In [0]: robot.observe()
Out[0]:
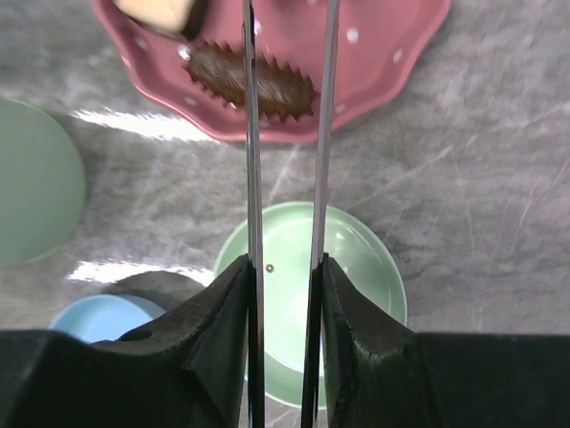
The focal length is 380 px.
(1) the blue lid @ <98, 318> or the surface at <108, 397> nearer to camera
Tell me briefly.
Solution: It's the surface at <108, 397>.
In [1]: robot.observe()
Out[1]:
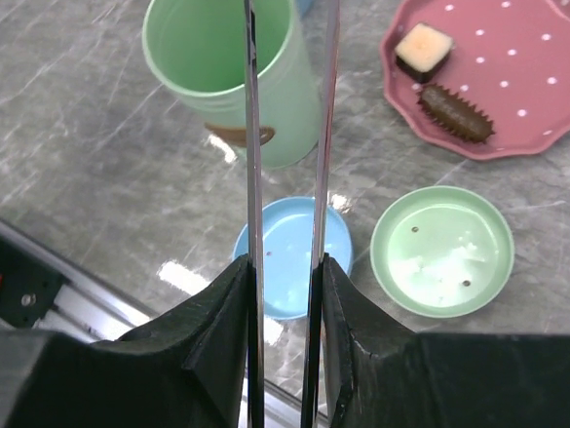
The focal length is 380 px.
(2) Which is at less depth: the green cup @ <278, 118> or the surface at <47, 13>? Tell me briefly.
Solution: That's the green cup @ <278, 118>.
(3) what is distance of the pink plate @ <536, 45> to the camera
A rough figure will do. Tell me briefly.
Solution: The pink plate @ <536, 45> sits about 0.35 m away.
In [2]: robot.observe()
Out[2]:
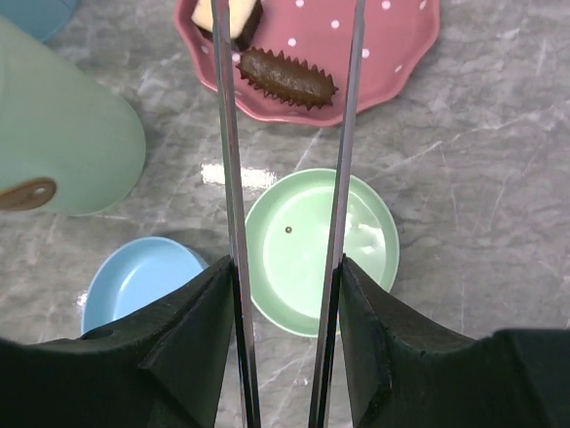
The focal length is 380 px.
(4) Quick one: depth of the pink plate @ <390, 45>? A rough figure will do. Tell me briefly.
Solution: Estimated at 0.28 m.
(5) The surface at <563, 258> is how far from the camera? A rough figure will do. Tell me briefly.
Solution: It's about 0.27 m away.
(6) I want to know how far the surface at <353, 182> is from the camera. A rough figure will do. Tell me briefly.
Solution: Close to 0.26 m.
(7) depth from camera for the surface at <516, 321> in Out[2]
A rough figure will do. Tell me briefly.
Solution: Its depth is about 0.27 m.
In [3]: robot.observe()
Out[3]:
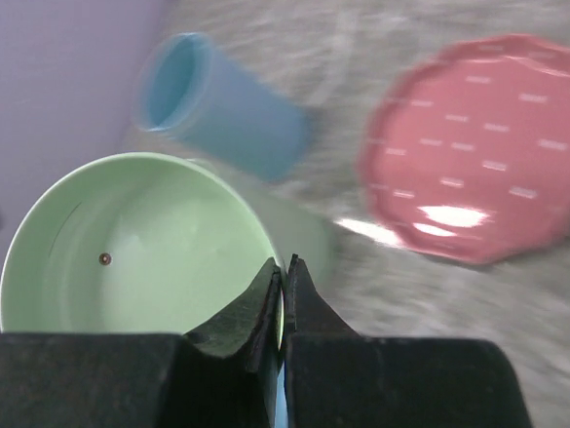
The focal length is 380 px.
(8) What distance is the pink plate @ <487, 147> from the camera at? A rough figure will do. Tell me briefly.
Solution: Approximately 0.31 m.
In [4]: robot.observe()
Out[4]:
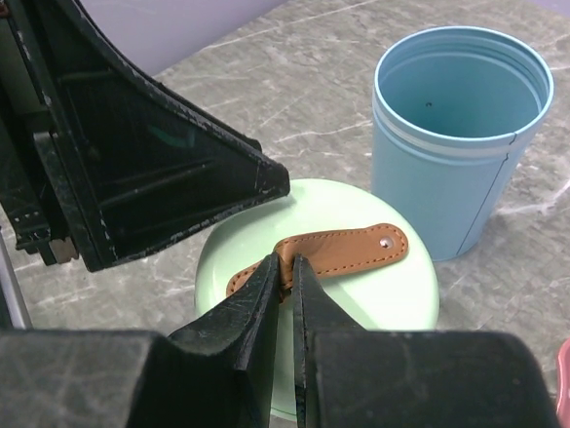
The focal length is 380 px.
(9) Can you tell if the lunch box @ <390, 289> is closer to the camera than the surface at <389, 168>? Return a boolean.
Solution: True
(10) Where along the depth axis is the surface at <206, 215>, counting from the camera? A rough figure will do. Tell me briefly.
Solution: Maybe 0.16 m.
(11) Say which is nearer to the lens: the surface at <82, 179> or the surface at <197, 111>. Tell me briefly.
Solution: the surface at <82, 179>
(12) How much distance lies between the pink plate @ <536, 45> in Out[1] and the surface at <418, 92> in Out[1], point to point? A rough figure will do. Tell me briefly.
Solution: Somewhere around 0.12 m.
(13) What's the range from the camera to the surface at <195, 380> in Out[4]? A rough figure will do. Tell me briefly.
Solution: About 0.04 m.
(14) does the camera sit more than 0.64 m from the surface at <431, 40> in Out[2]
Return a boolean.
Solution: False
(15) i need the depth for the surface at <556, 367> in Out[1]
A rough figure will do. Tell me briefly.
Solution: The depth is 0.03 m.
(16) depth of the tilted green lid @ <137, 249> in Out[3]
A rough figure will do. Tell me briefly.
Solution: The depth is 0.17 m.
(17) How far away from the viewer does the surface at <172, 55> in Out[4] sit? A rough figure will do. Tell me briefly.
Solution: That's 0.57 m.
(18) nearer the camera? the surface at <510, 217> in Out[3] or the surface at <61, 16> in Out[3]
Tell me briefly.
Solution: The closer one is the surface at <510, 217> in Out[3].
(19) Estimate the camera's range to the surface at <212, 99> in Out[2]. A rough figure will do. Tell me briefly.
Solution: Depth: 0.31 m.
